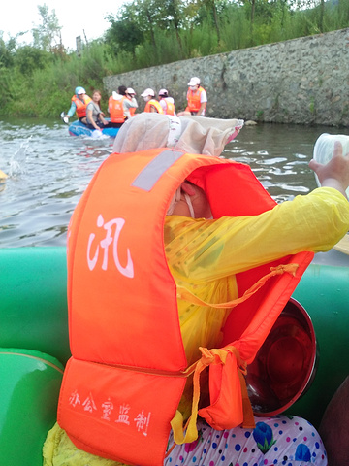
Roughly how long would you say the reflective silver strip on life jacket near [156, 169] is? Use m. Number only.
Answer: 0.12
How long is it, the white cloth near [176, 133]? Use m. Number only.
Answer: 0.29
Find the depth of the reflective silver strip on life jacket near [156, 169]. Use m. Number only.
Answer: 1.52
